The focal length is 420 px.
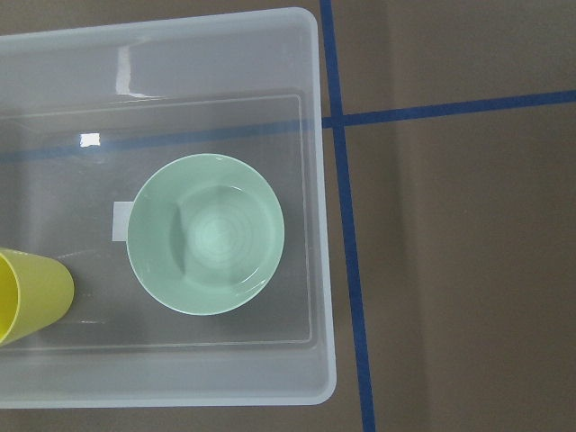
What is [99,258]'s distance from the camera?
0.36 metres

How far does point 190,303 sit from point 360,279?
13.5 centimetres

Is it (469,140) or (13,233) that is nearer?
(469,140)

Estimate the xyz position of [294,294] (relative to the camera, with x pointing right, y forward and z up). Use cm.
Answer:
(0.5, 34.2, -6.2)

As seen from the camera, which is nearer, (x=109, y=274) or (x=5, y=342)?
(x=5, y=342)

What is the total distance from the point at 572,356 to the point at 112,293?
372 mm

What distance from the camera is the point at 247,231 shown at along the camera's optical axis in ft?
1.15

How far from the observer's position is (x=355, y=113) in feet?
1.16

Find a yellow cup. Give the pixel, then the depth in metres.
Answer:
(27, 292), 0.283 metres

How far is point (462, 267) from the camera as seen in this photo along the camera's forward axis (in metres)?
0.33

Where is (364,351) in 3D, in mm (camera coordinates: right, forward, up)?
(61, 333, -106)

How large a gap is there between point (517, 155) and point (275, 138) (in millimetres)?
197

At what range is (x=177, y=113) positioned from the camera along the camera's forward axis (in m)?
0.36

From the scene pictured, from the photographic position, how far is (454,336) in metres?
0.33

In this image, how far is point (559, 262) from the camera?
32.7cm

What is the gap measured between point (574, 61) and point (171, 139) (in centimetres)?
34.2

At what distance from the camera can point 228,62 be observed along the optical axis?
318 mm

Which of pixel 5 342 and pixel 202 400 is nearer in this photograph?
pixel 202 400
